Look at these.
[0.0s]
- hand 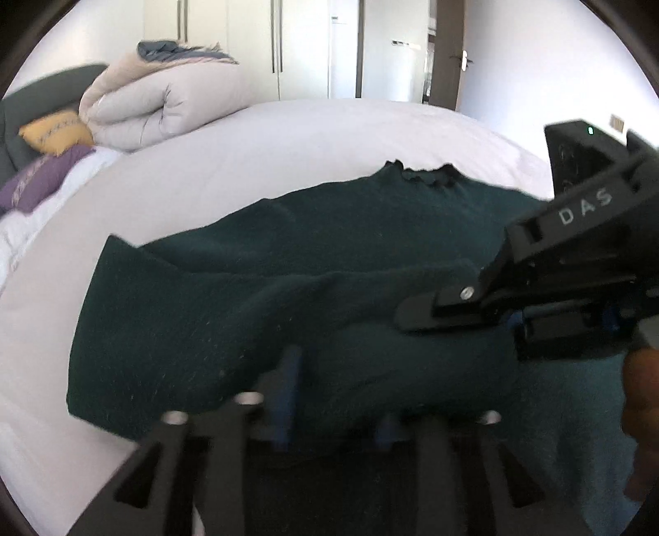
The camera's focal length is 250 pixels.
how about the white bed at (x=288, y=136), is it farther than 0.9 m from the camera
No.

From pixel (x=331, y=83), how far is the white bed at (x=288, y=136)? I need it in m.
~1.825 m.

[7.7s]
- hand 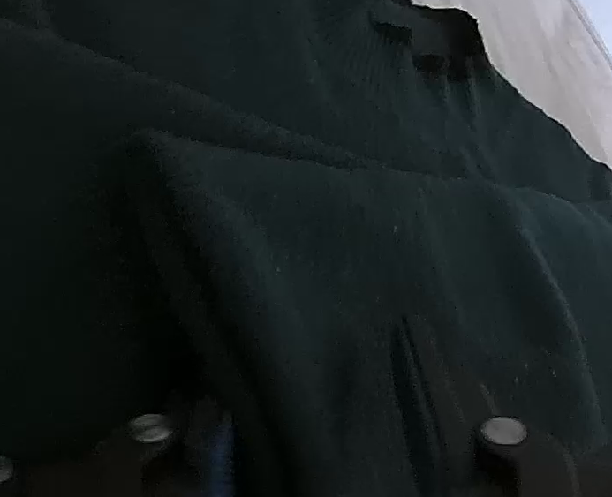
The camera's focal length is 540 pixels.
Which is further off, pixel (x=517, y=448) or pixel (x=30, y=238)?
Pixel (x=30, y=238).

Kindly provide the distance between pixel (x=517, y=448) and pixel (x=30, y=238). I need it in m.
~0.102 m.

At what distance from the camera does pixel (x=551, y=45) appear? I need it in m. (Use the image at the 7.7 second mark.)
~0.459 m.

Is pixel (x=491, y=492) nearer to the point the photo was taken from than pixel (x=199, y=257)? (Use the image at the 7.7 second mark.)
Yes.

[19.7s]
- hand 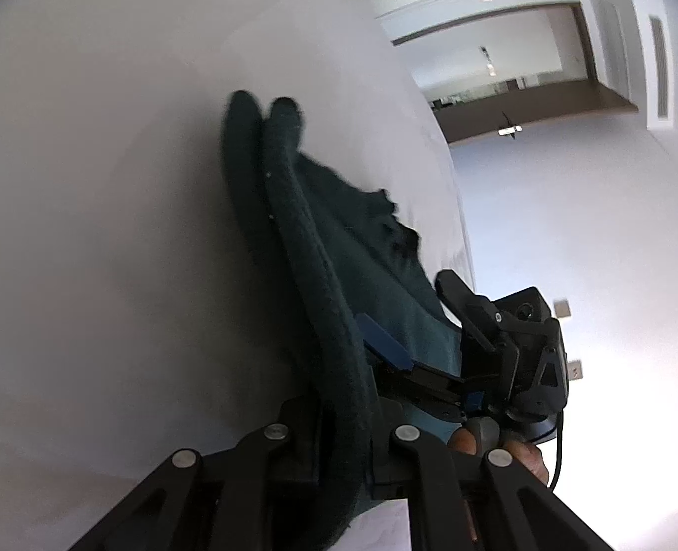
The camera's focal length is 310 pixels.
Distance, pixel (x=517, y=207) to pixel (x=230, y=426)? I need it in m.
~1.863 m.

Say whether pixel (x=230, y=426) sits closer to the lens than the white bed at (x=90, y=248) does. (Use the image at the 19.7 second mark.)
No.

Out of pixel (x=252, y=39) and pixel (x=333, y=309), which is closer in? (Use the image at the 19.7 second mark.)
Pixel (x=333, y=309).

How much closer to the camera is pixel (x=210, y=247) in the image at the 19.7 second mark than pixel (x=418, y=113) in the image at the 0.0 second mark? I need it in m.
0.578 m.

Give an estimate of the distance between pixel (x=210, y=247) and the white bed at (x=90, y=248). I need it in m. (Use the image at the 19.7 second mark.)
~0.059 m.

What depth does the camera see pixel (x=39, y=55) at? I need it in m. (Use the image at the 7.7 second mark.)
~0.110 m.

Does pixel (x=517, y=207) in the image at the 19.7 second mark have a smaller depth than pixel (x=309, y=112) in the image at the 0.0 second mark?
No.

